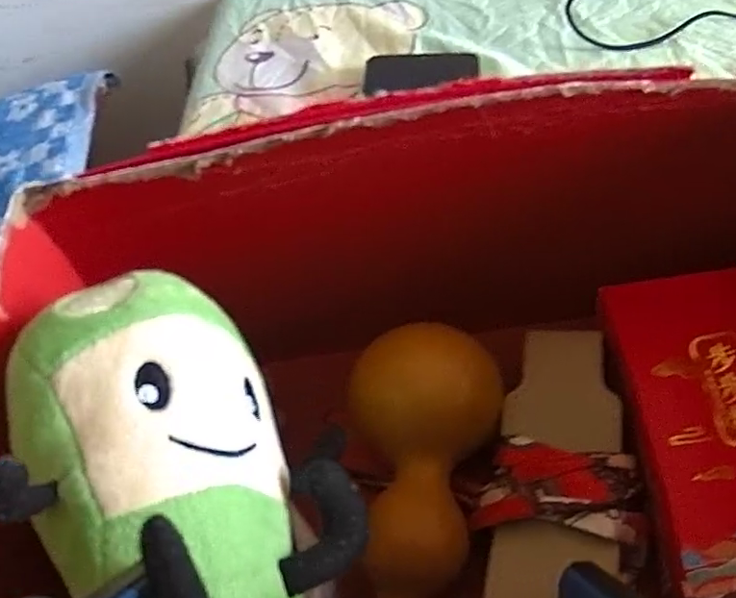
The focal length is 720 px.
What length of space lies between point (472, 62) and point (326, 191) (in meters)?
0.24

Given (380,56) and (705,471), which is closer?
(705,471)

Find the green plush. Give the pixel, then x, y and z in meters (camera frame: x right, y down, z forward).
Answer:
[159,488], at (-0.047, 0.042, 0.151)

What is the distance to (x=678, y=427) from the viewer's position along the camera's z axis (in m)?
0.23

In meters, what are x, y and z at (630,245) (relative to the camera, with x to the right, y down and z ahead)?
(0.101, -0.023, 0.265)

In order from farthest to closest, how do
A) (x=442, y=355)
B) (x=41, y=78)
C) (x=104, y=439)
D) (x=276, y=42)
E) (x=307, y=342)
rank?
(x=41, y=78) → (x=276, y=42) → (x=307, y=342) → (x=442, y=355) → (x=104, y=439)

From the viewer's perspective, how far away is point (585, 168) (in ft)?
0.78

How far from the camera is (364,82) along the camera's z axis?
431 mm

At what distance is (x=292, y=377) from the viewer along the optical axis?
11.85 inches

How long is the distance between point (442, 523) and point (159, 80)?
0.56 m

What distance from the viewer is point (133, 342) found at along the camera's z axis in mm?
169

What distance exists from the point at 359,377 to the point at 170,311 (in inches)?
3.53

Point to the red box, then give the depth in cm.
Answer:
(447,210), 24.8 cm

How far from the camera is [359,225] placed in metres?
0.25

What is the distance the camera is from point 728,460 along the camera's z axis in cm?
21.7

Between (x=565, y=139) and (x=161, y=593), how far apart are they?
18.6 cm

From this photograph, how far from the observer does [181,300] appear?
0.19 meters

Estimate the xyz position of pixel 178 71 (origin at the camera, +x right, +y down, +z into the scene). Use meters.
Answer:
(-0.179, -0.221, 0.647)
